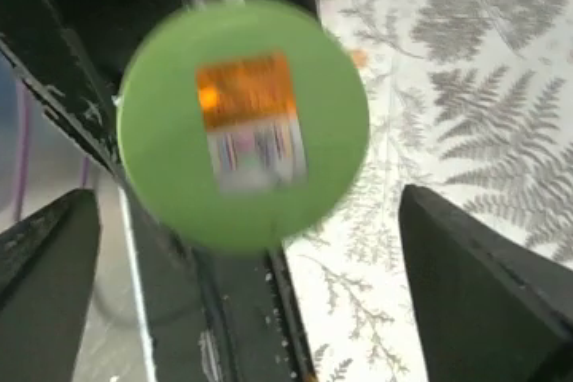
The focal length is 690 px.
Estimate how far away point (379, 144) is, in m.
0.50
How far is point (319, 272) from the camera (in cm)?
49.4
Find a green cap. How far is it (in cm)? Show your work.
Pixel: (242, 97)
Endpoints: (243, 0), (243, 252)
Size in pixels = 252 - 0 = 252 px
True size ~ 5.4 cm
Depth = focal length * true size / size in pixels = 690 * 5.4 / 252 = 14.8 cm
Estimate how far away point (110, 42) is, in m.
0.23
